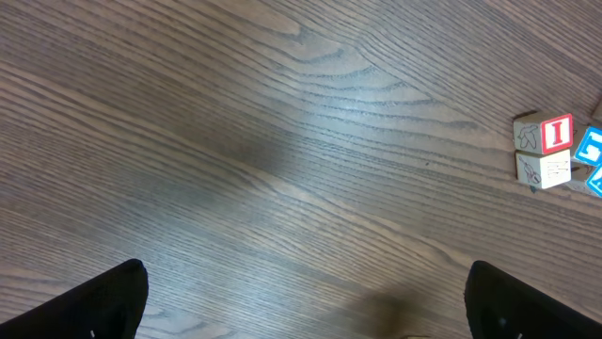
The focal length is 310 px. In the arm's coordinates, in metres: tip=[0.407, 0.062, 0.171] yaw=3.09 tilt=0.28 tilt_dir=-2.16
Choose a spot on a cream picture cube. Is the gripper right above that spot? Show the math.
Cream picture cube: pixel (581, 170)
Going straight down, the gripper lands at: (271, 164)
Offset right in the picture ≈ 0.293 m
Offset up in the picture ≈ -0.007 m
Picture right, in the arm's axes = (cos(yaw), sin(yaw)) = (cos(3.09), sin(3.09)) = (-0.999, 0.052)
Picture up, in the arm's axes = (-sin(yaw), cos(yaw)) = (-0.052, -0.999)
Move = offset right * picture right + offset up * picture up = 0.293 * (-0.999, 0.052) + (-0.007) * (-0.052, -0.999) = (-0.292, 0.022) m
Goal = tip + move = (0.407, 0.062) + (-0.292, 0.022) = (0.115, 0.084) m
Length of the move = sqrt((-0.292)^2 + 0.022^2) = 0.293 m
Lined up (within 0.02 m)? 0.293 >= 0.02, so no
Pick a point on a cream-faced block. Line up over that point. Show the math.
Cream-faced block: pixel (542, 169)
Going straight down, the gripper lands at: (271, 164)
Offset right in the picture ≈ 0.242 m
Offset up in the picture ≈ -0.004 m
Picture right, in the arm's axes = (cos(yaw), sin(yaw)) = (cos(3.09), sin(3.09)) = (-0.999, 0.052)
Picture up, in the arm's axes = (-sin(yaw), cos(yaw)) = (-0.052, -0.999)
Move = offset right * picture right + offset up * picture up = 0.242 * (-0.999, 0.052) + (-0.004) * (-0.052, -0.999) = (-0.242, 0.017) m
Goal = tip + move = (0.407, 0.062) + (-0.242, 0.017) = (0.165, 0.079) m
Length of the move = sqrt((-0.242)^2 + 0.017^2) = 0.243 m
Lined up already (within 0.02 m)? 0.243 >= 0.02, so no
